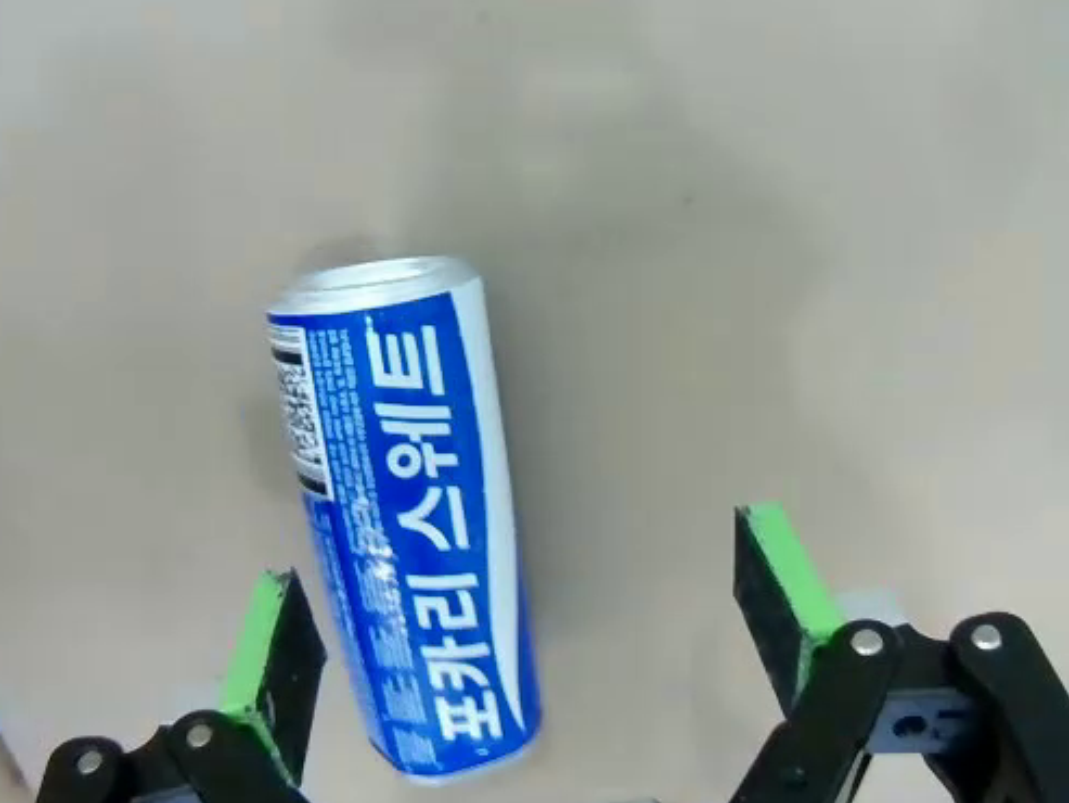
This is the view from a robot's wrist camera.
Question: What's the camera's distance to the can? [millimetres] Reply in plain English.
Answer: That's 173 millimetres.

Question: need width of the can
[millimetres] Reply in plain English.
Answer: Something like 48 millimetres.

